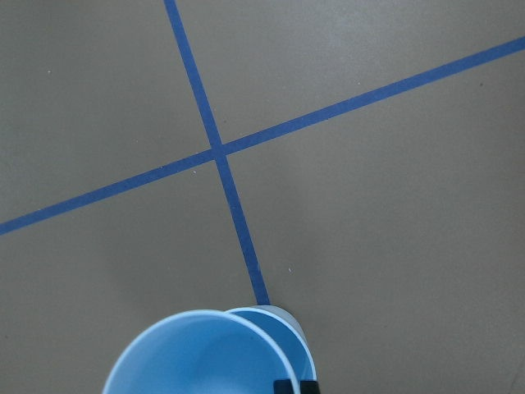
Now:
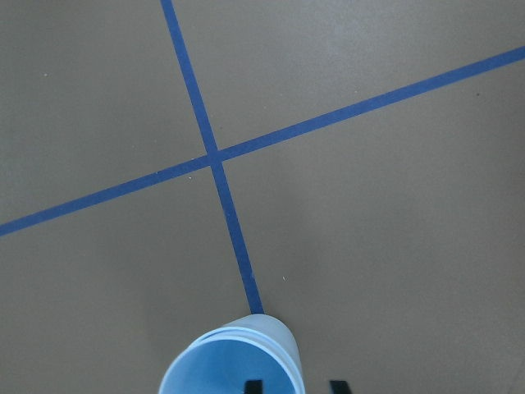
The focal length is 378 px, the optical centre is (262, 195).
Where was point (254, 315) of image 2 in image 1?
[261, 307]
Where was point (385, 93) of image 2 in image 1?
[388, 84]
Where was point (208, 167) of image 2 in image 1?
[213, 161]
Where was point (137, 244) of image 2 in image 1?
[143, 238]
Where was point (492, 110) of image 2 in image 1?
[495, 100]
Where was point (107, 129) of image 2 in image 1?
[111, 124]
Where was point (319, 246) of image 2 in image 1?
[324, 238]
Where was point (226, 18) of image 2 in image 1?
[228, 12]
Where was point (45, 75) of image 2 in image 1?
[49, 71]
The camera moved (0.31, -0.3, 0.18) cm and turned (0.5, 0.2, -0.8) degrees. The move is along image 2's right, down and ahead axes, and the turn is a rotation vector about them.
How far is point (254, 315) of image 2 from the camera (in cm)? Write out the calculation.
Same point in image 1: (261, 307)
Lens distortion: small
Without the rotation = (261, 307) rotated by (-0.5, -0.2, 0.8) degrees = (258, 311)
Shift in x = 258 − 254 = 4 px, too small to triangulate
Depth ≈ 28.7 cm
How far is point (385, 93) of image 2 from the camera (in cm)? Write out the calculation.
Same point in image 1: (388, 84)
Lens distortion: small
Without the rotation = (388, 84) rotated by (-0.5, -0.2, 0.8) degrees = (388, 89)
Shift in y = 89 − 93 = -4 px, too small to triangulate
Depth ≈ 30.9 cm
